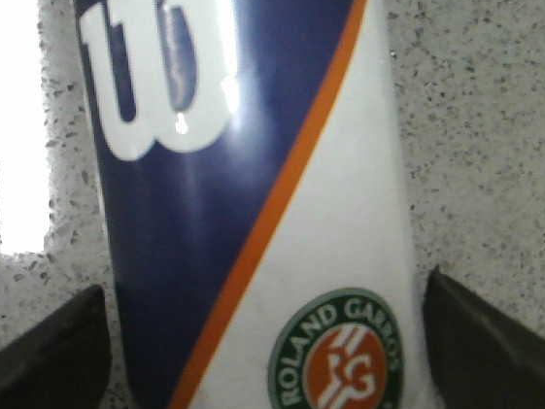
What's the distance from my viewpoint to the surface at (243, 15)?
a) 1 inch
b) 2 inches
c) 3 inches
c) 3 inches
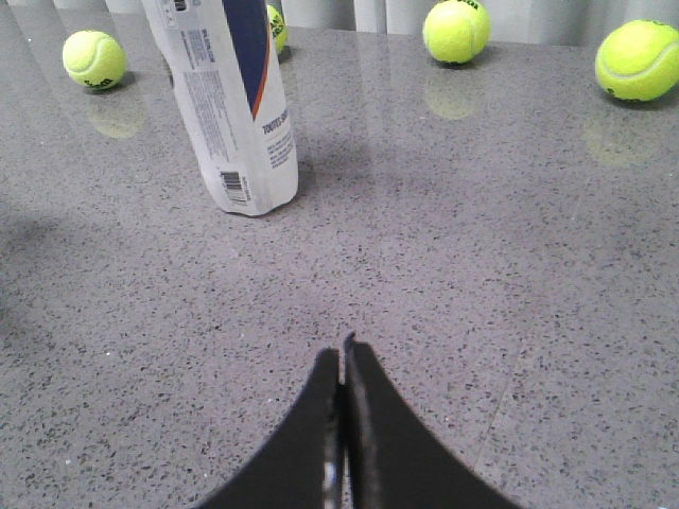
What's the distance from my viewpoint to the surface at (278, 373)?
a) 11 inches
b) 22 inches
a) 11 inches
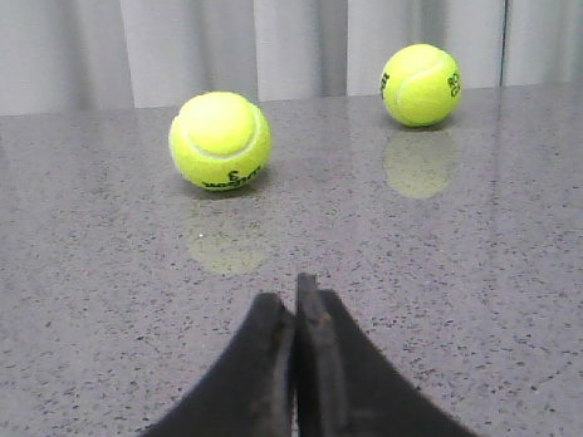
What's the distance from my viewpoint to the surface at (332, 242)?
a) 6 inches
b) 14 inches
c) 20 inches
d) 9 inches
b) 14 inches
